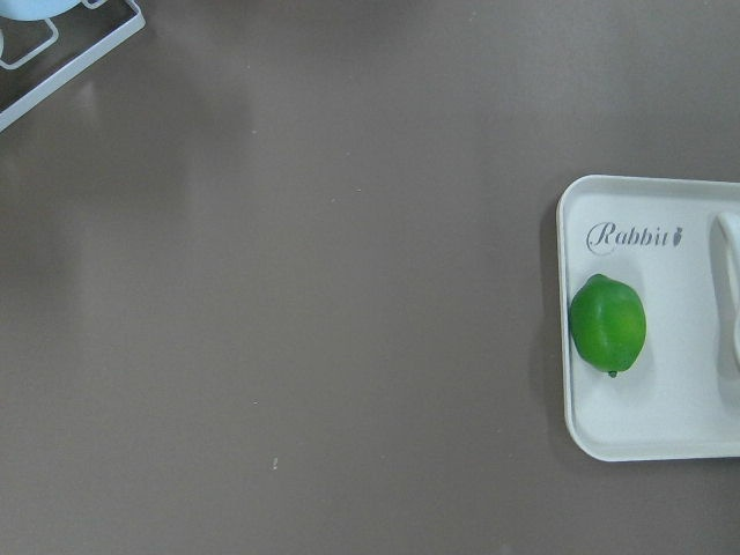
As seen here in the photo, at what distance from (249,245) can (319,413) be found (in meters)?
0.131

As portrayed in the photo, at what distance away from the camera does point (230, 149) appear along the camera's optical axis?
40.0cm

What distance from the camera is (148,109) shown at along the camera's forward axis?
1.294 feet

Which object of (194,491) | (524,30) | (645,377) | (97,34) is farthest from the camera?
(524,30)

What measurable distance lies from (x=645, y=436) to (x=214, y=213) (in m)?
0.370

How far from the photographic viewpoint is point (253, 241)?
1.289 feet

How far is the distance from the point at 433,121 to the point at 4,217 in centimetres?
31.9

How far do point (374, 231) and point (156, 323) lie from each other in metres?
0.169

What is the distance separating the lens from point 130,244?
0.379 meters

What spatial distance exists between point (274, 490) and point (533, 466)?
190mm

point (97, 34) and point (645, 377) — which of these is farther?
point (645, 377)

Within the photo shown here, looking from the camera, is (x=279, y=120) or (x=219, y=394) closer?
(x=219, y=394)

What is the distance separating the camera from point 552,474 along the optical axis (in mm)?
403

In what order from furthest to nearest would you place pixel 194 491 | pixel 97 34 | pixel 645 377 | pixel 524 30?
pixel 524 30 → pixel 645 377 → pixel 97 34 → pixel 194 491

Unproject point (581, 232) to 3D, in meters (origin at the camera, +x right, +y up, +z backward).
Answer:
(0.170, 0.038, -0.434)

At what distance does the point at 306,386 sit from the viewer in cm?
38.4

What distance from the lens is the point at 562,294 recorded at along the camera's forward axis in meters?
0.414

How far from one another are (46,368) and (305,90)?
0.271m

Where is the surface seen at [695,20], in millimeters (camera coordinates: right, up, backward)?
(294, 236, -483)

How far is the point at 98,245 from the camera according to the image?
37.6 centimetres

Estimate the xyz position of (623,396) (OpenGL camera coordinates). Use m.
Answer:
(0.198, -0.090, -0.420)

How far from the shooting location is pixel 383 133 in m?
0.421
